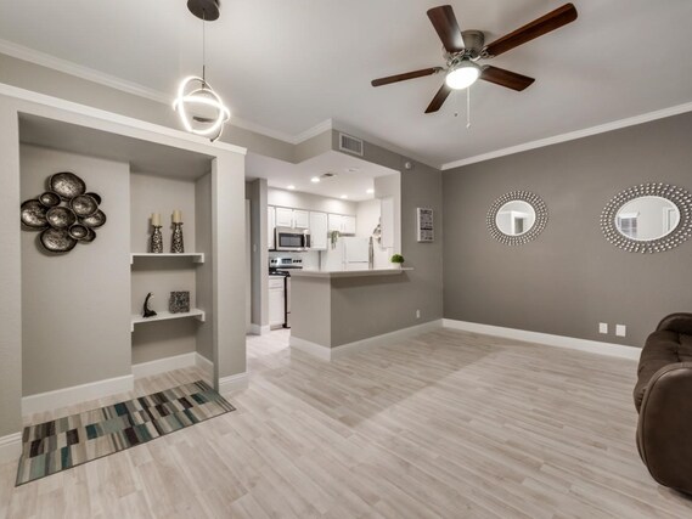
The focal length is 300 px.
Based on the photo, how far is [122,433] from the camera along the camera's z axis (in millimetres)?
2024

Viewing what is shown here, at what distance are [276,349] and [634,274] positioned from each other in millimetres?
4349

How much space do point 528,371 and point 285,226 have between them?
4046 mm

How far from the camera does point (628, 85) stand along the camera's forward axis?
2899 millimetres

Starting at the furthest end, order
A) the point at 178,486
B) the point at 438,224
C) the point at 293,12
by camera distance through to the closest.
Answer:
the point at 438,224
the point at 293,12
the point at 178,486

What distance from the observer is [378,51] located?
7.54 feet

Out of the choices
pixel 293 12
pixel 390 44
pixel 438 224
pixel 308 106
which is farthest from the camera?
pixel 438 224

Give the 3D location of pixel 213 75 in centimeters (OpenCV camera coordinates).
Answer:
(-114, -157, 250)

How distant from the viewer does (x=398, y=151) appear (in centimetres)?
432

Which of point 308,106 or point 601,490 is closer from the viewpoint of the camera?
point 601,490

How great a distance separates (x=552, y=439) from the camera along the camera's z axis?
2088mm

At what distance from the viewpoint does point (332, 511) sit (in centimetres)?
146

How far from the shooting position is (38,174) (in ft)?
7.52

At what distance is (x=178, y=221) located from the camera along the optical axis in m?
3.03

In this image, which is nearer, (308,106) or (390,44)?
(390,44)

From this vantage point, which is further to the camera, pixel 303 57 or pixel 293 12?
pixel 303 57

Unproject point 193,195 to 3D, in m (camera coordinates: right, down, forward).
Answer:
(-1.72, -0.73, 3.29)

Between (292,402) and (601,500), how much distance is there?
77.6 inches

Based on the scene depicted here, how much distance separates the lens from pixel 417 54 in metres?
2.36

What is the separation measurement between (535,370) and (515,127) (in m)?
2.79

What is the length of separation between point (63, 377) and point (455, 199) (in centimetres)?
532

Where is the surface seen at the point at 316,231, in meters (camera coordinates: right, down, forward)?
(-0.60, -0.55, 5.87)

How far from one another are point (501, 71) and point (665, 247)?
2.92 metres
